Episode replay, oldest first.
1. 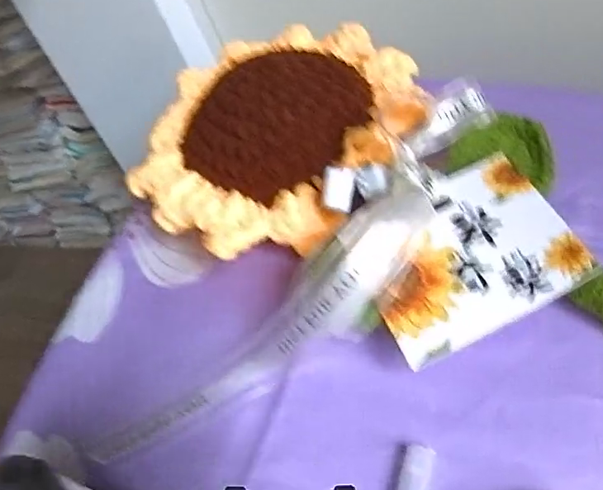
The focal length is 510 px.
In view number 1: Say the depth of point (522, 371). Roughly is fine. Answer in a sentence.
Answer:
The scene depth at point (522, 371) is 23 centimetres.
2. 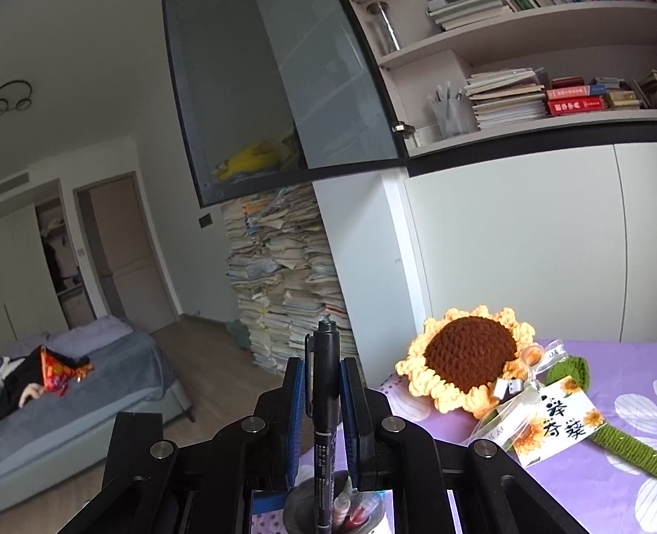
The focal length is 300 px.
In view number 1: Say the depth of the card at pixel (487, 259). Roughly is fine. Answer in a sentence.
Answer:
The scene depth at the card at pixel (487, 259) is 24 centimetres.
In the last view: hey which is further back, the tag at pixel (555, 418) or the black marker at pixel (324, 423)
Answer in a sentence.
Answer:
When the tag at pixel (555, 418) and the black marker at pixel (324, 423) are compared by camera distance, the farther is the tag.
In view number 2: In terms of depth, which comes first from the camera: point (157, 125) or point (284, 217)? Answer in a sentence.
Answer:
Of point (157, 125) and point (284, 217), the lower depth value goes to point (284, 217).
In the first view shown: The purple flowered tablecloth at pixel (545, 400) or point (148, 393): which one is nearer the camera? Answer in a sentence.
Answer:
In the comparison between the purple flowered tablecloth at pixel (545, 400) and point (148, 393), the closer to the camera is the purple flowered tablecloth at pixel (545, 400).
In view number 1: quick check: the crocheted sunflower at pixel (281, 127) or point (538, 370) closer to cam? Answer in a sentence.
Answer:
Measured from the camera, the closer of the crocheted sunflower at pixel (281, 127) and point (538, 370) is point (538, 370).
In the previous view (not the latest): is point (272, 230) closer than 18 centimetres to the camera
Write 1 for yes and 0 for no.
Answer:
0
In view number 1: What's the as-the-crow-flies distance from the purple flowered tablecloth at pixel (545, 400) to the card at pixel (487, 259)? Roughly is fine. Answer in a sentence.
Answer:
The distance separating the purple flowered tablecloth at pixel (545, 400) and the card at pixel (487, 259) is roughly 7 centimetres.
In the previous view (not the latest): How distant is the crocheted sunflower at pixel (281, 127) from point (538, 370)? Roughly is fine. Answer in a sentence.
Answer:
The vector from point (538, 370) to the crocheted sunflower at pixel (281, 127) has a length of 19 centimetres.
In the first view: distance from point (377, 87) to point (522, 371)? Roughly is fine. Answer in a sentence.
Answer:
The 3D distance between point (377, 87) and point (522, 371) comes to 20 centimetres.
